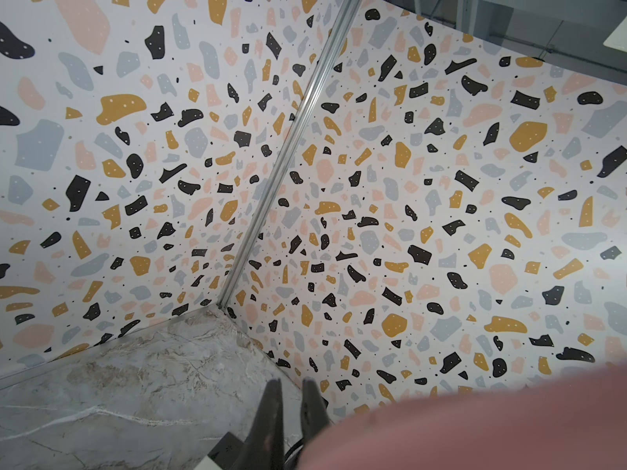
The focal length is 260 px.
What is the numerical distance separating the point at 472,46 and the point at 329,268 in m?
0.599

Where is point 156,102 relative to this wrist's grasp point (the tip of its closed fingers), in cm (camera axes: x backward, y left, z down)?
(-34.9, 26.1, -26.6)

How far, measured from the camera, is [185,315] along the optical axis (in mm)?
772

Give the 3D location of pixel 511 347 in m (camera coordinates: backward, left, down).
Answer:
(-0.619, -0.447, 0.240)

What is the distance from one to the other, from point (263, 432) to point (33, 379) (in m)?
0.659

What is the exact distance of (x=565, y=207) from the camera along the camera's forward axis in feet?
1.938

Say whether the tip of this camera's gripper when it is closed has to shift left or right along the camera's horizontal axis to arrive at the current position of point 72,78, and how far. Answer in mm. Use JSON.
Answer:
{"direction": "left", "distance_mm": 315}

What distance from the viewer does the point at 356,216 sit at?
2.463ft

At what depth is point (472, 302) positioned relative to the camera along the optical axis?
649 millimetres

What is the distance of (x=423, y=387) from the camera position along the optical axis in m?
0.685

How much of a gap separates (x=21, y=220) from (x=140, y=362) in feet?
1.197

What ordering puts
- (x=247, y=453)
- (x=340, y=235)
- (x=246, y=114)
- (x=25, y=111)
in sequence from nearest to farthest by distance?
1. (x=247, y=453)
2. (x=25, y=111)
3. (x=246, y=114)
4. (x=340, y=235)

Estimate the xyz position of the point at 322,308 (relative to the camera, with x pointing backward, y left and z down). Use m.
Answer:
(-0.790, -0.025, 0.210)

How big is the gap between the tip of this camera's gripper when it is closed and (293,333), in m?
0.776

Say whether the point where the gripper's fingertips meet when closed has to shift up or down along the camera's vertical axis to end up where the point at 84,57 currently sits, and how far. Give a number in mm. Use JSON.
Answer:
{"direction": "up", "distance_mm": 276}

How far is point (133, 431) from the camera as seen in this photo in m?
0.455

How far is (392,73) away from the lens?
2.288 feet

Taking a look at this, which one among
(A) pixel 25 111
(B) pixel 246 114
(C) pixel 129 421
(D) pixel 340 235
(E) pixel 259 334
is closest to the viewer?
(A) pixel 25 111

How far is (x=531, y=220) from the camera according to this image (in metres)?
0.611

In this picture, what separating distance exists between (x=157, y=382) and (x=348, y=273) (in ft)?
1.745

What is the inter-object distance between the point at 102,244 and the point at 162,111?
0.260 meters

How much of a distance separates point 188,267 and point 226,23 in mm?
527

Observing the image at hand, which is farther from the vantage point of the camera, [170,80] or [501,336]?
[501,336]

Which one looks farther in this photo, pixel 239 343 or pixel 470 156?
pixel 239 343

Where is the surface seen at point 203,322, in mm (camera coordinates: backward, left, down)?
(-773, 337, 251)

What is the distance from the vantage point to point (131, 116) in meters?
0.419
